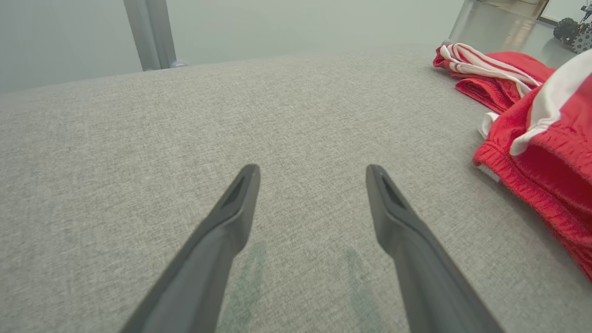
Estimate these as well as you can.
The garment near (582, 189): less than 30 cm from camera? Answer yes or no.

Yes.

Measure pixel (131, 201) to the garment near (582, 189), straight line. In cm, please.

24 cm.

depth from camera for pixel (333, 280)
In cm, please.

12 cm.

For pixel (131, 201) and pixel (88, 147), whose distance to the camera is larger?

Pixel (88, 147).

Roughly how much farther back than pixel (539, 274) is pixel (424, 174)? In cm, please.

5 cm.

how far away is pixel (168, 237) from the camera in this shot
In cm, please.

12 cm.

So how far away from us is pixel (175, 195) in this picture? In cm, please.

14 cm.

